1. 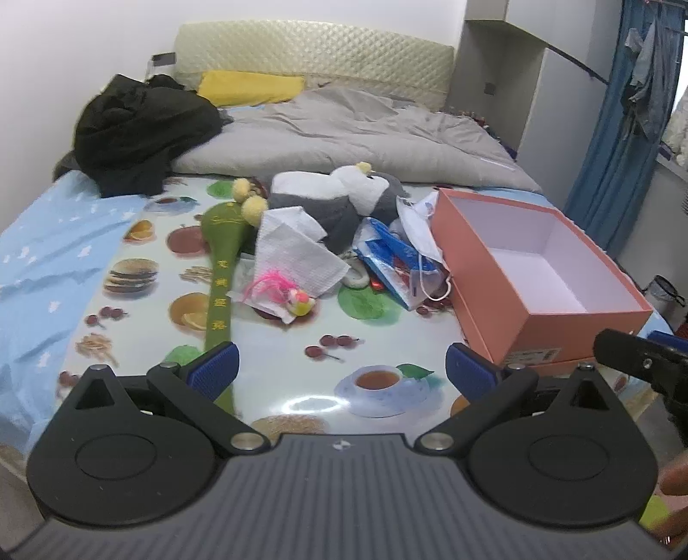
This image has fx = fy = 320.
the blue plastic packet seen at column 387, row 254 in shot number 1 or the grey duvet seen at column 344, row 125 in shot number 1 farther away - the grey duvet
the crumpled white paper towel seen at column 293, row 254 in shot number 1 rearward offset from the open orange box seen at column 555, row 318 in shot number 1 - 13.1 centimetres
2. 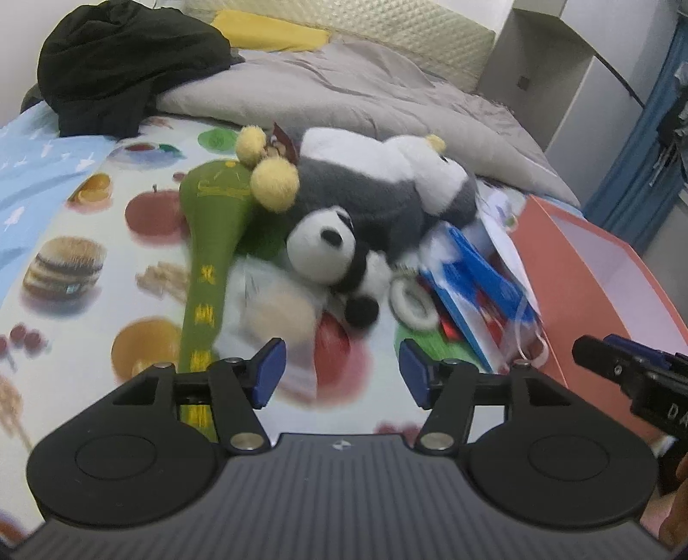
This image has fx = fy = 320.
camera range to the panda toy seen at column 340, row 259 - 25.4 centimetres
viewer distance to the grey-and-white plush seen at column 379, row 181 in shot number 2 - 31.1 centimetres
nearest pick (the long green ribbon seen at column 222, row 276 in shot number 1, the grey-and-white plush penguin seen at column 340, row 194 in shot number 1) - the long green ribbon
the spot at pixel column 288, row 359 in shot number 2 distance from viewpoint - 23.1 centimetres
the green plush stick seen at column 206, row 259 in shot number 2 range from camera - 25.0 centimetres
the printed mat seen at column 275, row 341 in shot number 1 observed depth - 38.9 centimetres
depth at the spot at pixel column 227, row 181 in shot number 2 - 30.7 centimetres
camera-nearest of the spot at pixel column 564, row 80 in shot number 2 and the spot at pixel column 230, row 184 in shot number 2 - the spot at pixel column 230, row 184 in shot number 2
